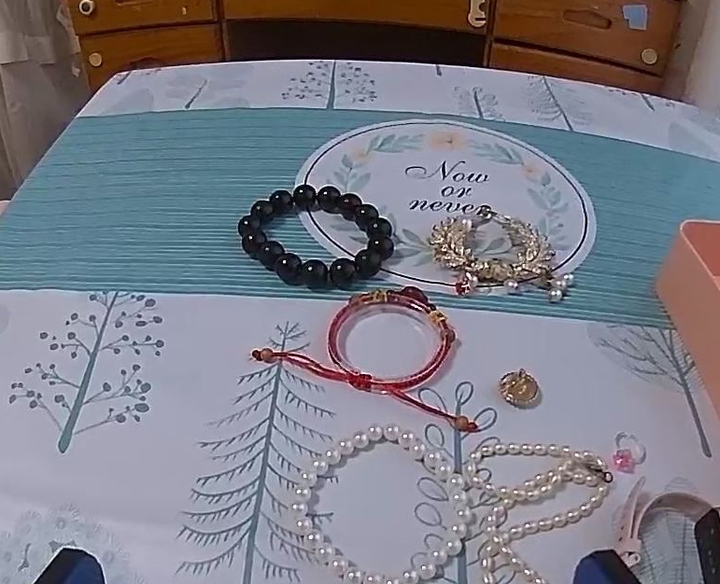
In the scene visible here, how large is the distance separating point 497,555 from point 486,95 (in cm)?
42.5

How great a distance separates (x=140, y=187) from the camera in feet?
1.308

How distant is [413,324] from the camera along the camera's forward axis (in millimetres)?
302

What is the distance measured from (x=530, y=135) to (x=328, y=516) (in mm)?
363

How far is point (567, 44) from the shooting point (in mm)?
947

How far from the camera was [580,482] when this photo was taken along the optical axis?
23.4cm

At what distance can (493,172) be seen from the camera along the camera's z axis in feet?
1.352

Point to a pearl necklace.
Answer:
[556,523]

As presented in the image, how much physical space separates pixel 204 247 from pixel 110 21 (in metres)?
0.957

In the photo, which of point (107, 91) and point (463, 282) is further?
point (107, 91)

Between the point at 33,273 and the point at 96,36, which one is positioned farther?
the point at 96,36

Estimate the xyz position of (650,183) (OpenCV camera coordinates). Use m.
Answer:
(0.235, -0.096, 0.422)

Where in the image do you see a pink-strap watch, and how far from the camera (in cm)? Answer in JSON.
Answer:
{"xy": [697, 550], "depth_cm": 20.8}

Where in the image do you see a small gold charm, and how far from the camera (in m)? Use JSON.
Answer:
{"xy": [516, 387], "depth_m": 0.267}

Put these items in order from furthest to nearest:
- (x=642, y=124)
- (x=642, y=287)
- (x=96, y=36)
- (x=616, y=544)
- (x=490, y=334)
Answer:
(x=96, y=36)
(x=642, y=124)
(x=642, y=287)
(x=490, y=334)
(x=616, y=544)

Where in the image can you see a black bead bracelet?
[316,235]

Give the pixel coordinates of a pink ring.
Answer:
(628, 454)

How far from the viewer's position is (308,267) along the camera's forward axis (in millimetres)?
313

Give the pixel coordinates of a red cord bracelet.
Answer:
(390, 347)

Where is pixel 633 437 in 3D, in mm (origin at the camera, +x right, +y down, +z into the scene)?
(135, 67, 252)

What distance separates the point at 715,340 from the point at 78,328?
13.82 inches

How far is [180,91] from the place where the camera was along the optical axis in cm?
51.9

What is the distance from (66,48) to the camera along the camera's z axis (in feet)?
3.677
